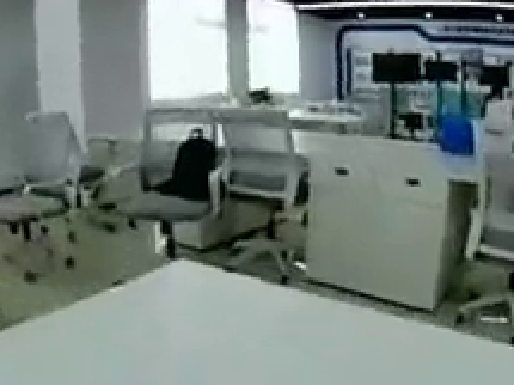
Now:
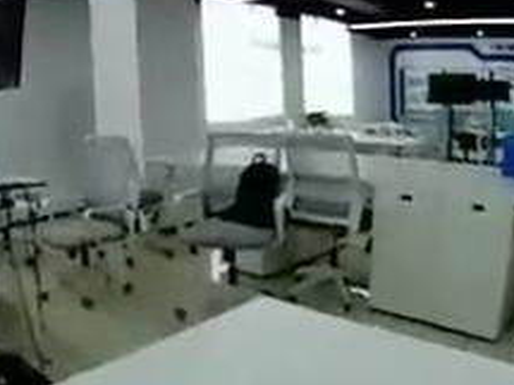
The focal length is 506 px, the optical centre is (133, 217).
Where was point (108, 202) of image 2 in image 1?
[48, 177]
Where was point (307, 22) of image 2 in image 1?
[253, 2]
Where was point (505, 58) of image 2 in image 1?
[452, 40]
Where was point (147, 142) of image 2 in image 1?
[88, 118]
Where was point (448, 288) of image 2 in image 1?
[383, 259]
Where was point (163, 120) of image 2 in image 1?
[105, 97]
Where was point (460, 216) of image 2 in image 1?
[395, 190]
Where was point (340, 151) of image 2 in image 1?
[276, 127]
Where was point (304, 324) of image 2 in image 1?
[221, 284]
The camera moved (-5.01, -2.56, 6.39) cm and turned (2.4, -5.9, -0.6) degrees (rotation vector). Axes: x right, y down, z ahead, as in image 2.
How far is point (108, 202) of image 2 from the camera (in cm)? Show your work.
In image 1: (48, 177)
Lens distortion: small
Corrected for the turn = (48, 177) rotated by (-2.4, 5.9, 0.6) degrees = (101, 198)
Parallax in x = 101 - 108 = -7 px, too small to triangulate
Depth by eye ≈ 346.8 cm
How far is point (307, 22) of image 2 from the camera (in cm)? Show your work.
In image 1: (253, 2)
Lens distortion: too large to triangulate
Depth by eye ≈ 579.1 cm
